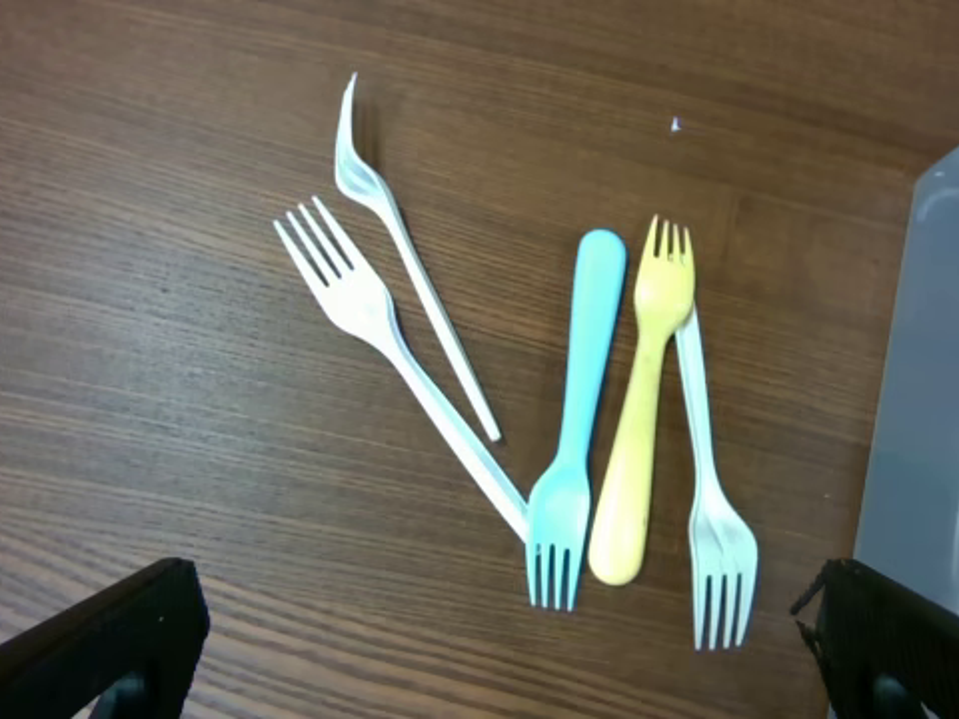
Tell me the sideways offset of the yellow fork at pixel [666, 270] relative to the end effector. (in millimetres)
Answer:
66 mm to the right
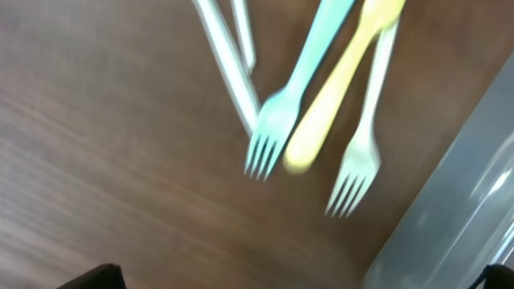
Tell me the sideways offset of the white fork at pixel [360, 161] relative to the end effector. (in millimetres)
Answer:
39 mm to the right
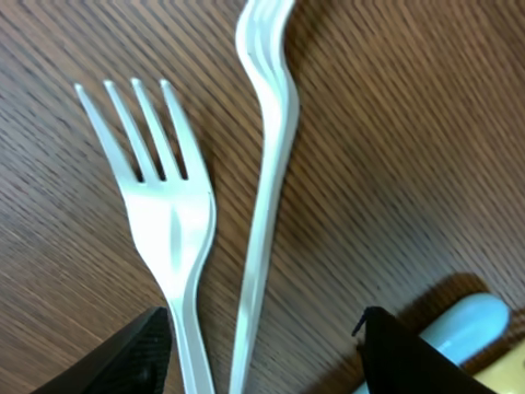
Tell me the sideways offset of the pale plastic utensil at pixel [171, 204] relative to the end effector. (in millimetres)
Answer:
29 mm to the left
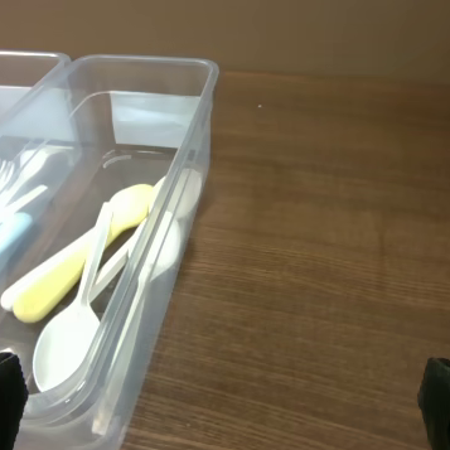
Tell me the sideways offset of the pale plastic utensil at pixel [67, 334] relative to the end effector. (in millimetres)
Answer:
97 mm to the left
